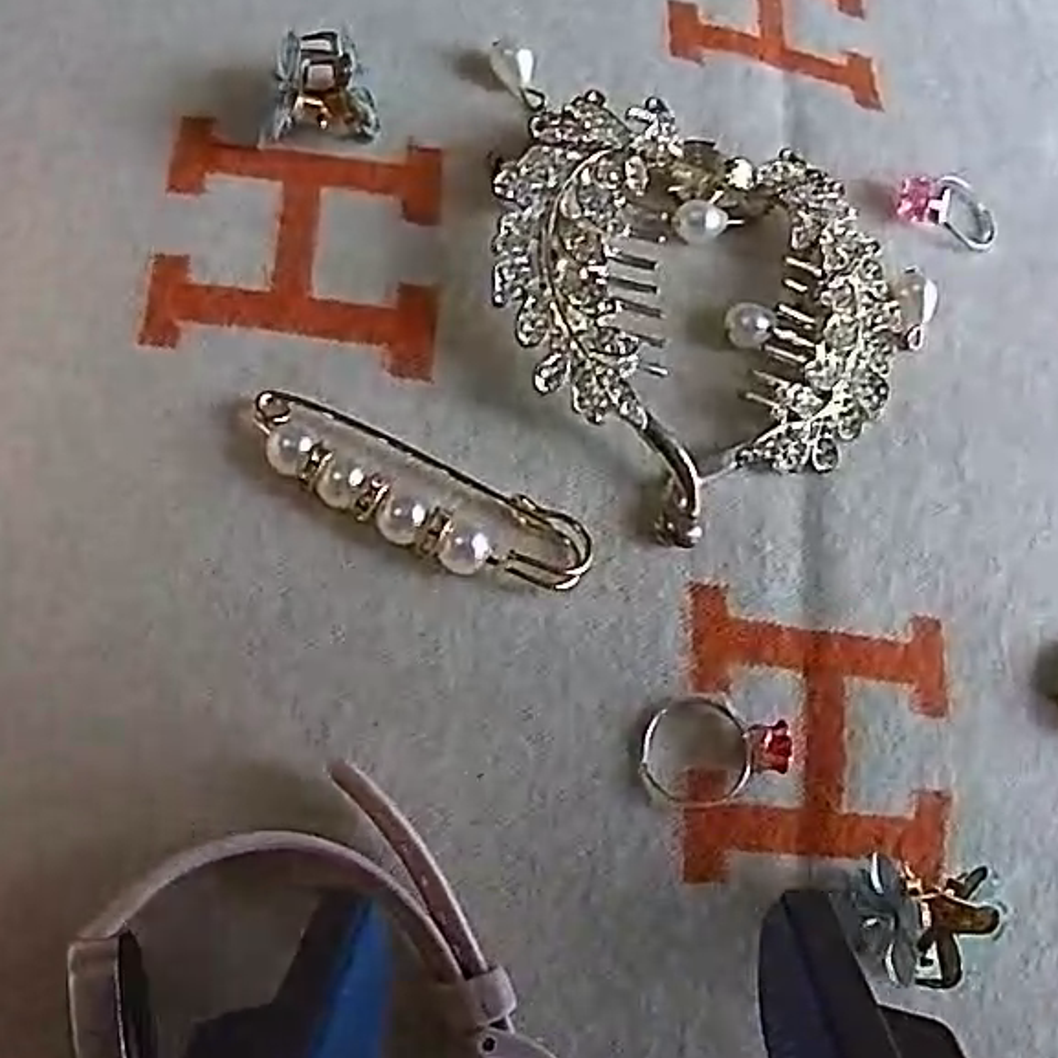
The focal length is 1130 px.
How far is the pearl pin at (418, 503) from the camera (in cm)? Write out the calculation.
Actual span ≈ 5.5 cm
Edges: (247, 424), (583, 579)
Span in the image = sqrt((583 - 247)^2 + (579 - 424)^2) = 370 px
Distance from the camera = focal length * actual span / span in the image = 1130 * 5.5 / 370 = 16.8 cm
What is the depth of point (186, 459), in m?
0.16
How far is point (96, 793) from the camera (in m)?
0.14
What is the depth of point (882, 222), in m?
0.20
